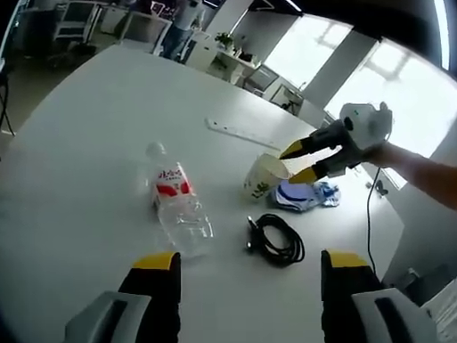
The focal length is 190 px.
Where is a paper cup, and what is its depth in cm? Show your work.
Location: (268, 175)
Edges: (253, 165), (271, 188)
Apparent span = √((271 - 253)² + (188 - 165)²) = 29 px
Physical span ≈ 5.4 cm
Distance = focal length · physical span / apparent span = 190 · 5.4 / 29 = 35.4 cm
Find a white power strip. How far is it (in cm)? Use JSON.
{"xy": [213, 124], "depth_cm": 51.6}
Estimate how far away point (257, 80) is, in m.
2.631
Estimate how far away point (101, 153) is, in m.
0.231
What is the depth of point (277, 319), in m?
0.203
